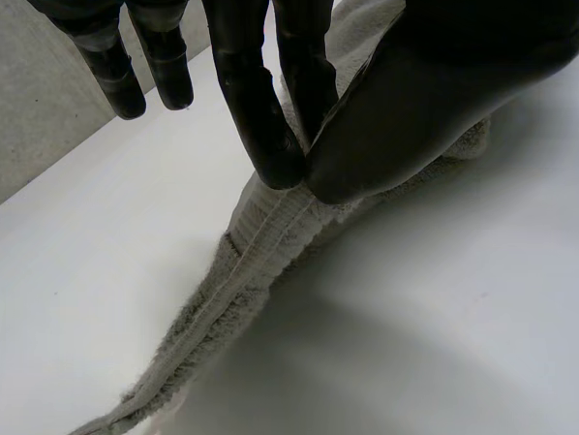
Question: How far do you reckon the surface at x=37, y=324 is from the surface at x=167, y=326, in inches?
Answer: 4.9

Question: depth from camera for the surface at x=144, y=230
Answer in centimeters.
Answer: 32.4

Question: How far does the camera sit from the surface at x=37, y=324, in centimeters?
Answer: 28.1

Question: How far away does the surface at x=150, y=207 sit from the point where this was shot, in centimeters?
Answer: 35.0

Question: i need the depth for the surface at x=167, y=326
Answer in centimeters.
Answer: 23.3

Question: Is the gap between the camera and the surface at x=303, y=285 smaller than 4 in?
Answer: no

